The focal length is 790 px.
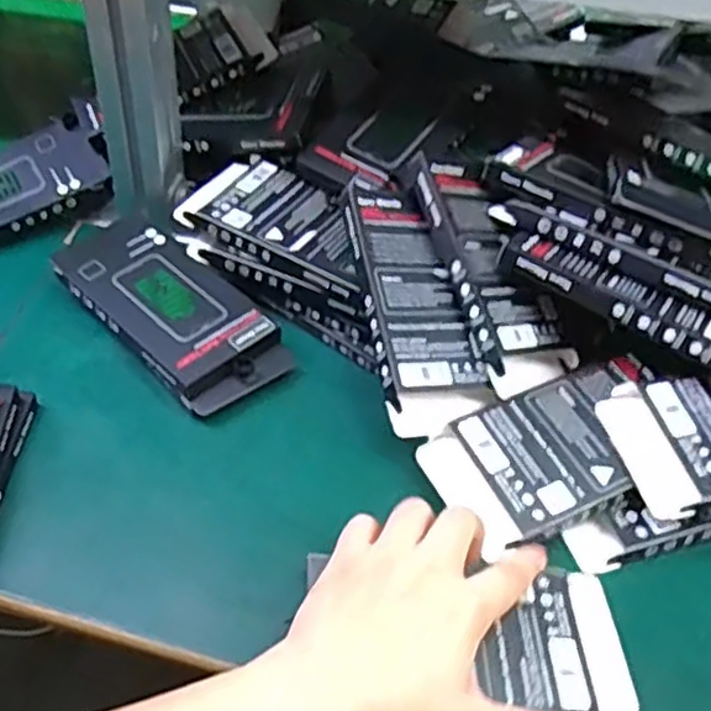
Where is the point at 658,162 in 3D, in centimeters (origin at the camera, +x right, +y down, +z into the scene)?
(18.5, -11.8, 53.8)

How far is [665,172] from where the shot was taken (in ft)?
1.757

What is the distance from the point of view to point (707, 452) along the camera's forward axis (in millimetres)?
439

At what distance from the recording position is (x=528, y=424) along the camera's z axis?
18.13 inches

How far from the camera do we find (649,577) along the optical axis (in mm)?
434

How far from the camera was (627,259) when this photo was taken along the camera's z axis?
48.1 centimetres

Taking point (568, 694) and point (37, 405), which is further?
point (37, 405)

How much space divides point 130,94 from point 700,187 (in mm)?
357

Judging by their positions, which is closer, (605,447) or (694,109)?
(605,447)

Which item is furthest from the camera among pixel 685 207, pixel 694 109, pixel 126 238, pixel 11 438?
pixel 694 109

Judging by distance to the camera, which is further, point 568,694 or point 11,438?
point 11,438

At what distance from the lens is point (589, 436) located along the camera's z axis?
456 mm

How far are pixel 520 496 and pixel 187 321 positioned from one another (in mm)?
226

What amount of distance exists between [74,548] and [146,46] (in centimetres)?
30.4

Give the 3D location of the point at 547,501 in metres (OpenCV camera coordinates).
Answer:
(0.100, 0.078, 0.432)

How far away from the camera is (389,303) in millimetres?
467

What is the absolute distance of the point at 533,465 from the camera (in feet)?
1.457

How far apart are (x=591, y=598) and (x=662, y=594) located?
38mm

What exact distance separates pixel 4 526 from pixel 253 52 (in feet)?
1.254

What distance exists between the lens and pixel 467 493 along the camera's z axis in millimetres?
437

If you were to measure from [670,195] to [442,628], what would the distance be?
28.6 cm

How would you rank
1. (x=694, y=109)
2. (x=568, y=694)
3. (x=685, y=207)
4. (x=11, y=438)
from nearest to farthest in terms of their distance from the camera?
(x=568, y=694), (x=11, y=438), (x=685, y=207), (x=694, y=109)

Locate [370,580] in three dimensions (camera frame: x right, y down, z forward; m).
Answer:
(0.007, 0.105, 0.367)
